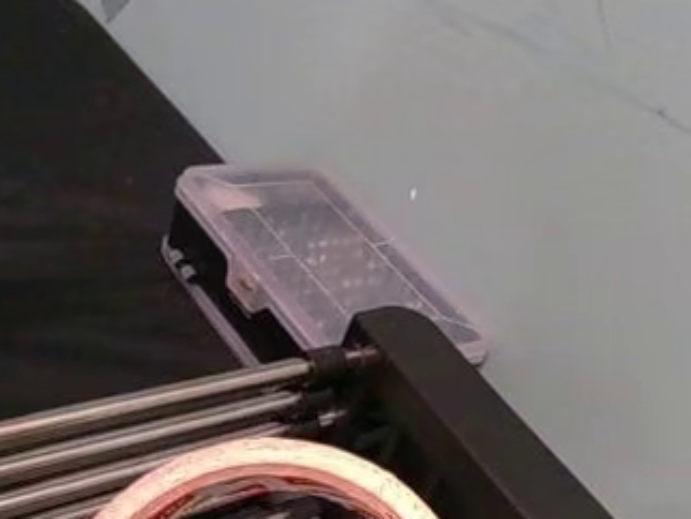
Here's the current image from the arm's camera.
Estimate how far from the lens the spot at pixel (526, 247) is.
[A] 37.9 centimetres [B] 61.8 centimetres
A
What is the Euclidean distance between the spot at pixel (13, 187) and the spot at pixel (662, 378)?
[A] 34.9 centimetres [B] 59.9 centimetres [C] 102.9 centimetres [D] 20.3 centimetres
A
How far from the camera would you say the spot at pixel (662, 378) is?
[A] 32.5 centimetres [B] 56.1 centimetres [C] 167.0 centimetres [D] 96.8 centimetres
A
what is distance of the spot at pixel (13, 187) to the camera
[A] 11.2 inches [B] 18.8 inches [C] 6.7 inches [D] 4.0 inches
B
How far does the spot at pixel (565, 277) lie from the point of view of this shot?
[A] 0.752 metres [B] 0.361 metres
B
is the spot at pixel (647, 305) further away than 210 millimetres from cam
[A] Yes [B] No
A
